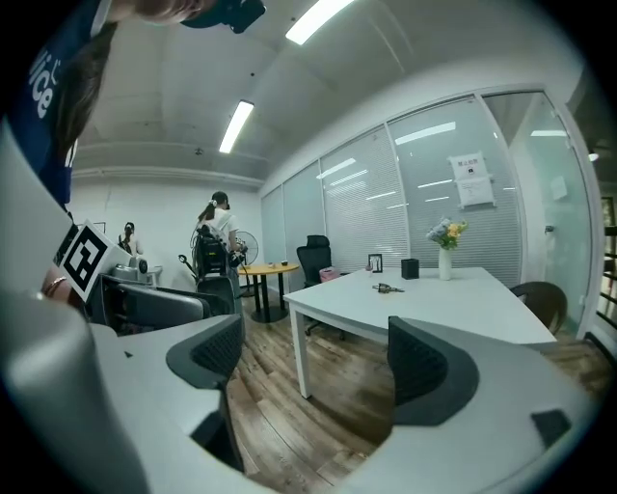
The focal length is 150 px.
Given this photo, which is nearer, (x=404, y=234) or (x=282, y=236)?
(x=404, y=234)

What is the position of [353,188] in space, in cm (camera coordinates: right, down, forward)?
(54.9, -72.9, 171.7)

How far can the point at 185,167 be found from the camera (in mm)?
2545

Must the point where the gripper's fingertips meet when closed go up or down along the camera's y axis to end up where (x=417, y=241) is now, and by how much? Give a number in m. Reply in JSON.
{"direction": "up", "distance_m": 0.102}

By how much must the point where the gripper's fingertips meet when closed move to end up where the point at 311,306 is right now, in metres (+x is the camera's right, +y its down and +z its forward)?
(0.017, 0.193, 0.471)

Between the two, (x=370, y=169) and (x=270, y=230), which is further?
(x=270, y=230)

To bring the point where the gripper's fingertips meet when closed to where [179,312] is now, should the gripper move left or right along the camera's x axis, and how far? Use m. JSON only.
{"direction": "left", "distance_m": 0.110}

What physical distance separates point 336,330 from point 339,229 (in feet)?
4.147

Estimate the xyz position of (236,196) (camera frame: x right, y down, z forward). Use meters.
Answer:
(-1.888, -1.308, 3.444)

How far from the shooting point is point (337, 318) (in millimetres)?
481

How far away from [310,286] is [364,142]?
1836 millimetres

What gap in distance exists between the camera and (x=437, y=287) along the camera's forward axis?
1.882ft

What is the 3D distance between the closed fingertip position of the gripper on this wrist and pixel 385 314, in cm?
45.5

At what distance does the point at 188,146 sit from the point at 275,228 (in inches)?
105.83

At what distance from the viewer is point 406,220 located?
127.9cm

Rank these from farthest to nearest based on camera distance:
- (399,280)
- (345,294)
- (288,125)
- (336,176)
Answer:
(288,125), (336,176), (399,280), (345,294)

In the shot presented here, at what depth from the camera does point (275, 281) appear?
3.227 metres

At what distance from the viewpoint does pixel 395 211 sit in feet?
4.468

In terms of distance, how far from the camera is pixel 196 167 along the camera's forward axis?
269.5 centimetres

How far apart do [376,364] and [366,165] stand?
2033 mm

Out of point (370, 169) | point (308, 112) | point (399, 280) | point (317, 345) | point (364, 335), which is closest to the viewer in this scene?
point (364, 335)

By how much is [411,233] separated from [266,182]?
11.014 ft

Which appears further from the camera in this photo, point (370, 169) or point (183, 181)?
point (183, 181)

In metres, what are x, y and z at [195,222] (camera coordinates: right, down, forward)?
(-2.606, -0.556, 2.808)

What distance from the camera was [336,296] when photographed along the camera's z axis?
669 millimetres

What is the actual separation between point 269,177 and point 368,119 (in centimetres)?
255.4

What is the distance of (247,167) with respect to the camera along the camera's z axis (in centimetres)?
347.9
